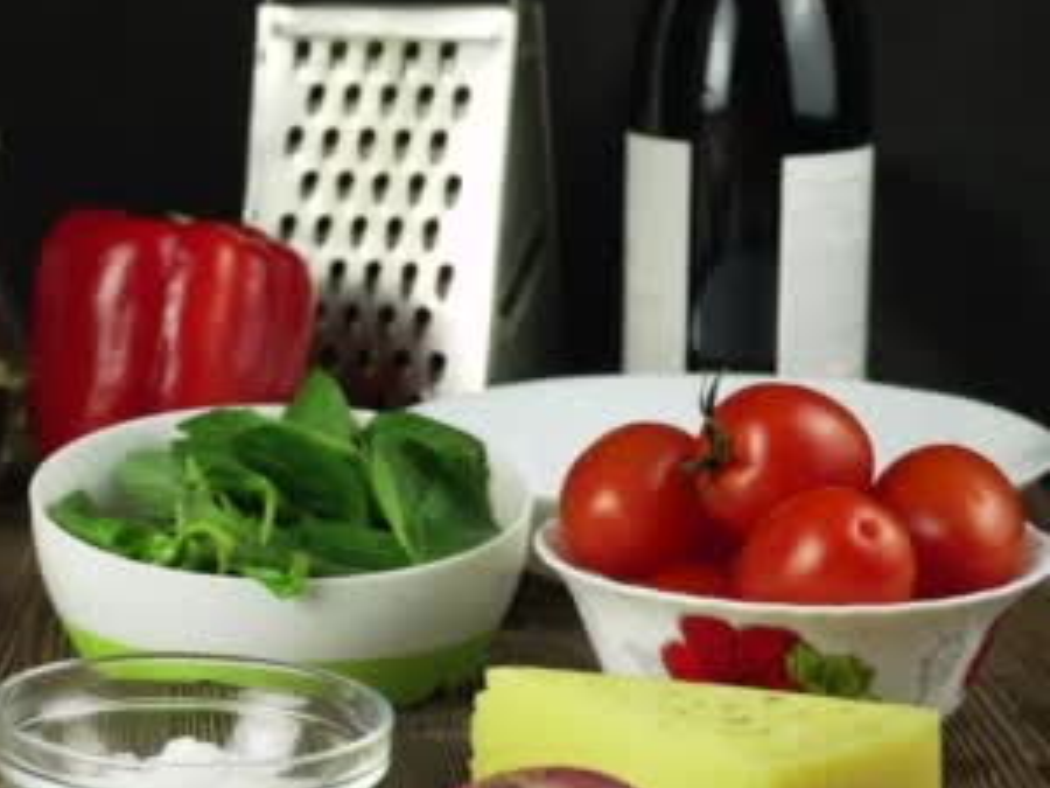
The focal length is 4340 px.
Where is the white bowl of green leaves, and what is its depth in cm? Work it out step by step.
Position in the image: (285, 541)
Endpoints: (33, 523), (523, 555)
Apparent size = sqrt((523 - 33)^2 + (555 - 523)^2) = 491 px
Actual size ≈ 13.5 cm
Distance = focal length * actual size / apparent size = 4340 * 13.5 / 491 = 119.3 cm
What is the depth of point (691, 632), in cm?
112.7
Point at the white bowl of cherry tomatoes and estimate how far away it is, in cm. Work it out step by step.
Position in the image: (789, 551)
Endpoints: (544, 527), (1048, 576)
Apparent size = sqrt((1048 - 544)^2 + (576 - 527)^2) = 506 px
Actual size ≈ 13.3 cm
Distance = focal length * actual size / apparent size = 4340 * 13.3 / 506 = 114.1 cm
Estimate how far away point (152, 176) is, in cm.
156.8
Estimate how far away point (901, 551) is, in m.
1.121
